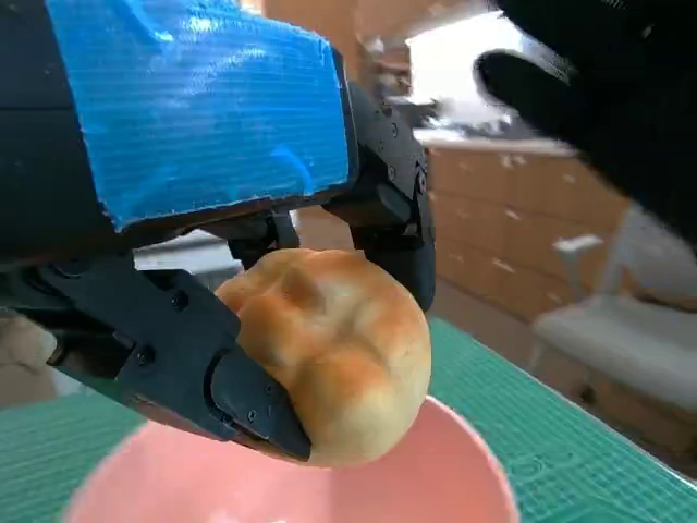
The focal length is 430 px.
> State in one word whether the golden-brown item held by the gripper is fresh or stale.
Unknown
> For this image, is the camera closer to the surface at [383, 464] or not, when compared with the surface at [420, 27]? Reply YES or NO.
YES
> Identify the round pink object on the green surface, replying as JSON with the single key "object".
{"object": "bowl"}
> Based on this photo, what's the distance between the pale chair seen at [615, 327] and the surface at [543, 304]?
780 millimeters
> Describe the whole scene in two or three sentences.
A black robotic gripper with blue tape on it holds a round, browned bread roll above a pink bowl on a green gridded surface. In the blurry background there are brown wooden cabinets with drawers and a pale chair on the right. Another dark shape reaches in from the upper right corner.
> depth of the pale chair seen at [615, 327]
1131 millimeters
